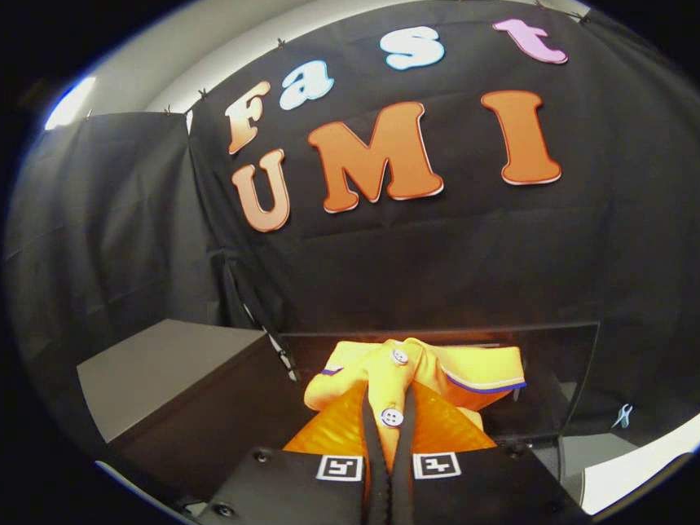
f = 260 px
Which is nearer to us in this shot, the black cloth wall at (x=480, y=258) or the surface at (x=279, y=323)?
the black cloth wall at (x=480, y=258)
Which is nearer to us in this shot, the surface at (x=273, y=359) or the surface at (x=490, y=98)?
the surface at (x=273, y=359)
Which is nearer to us in this shot, the surface at (x=224, y=360) or the surface at (x=436, y=271)?
the surface at (x=224, y=360)
Which is nearer to us in this shot, the surface at (x=516, y=138) or the surface at (x=500, y=312)?
the surface at (x=516, y=138)
What's the straight distance from the black cloth wall at (x=480, y=258) over to the surface at (x=273, y=359) in centimetres?
59.7 cm
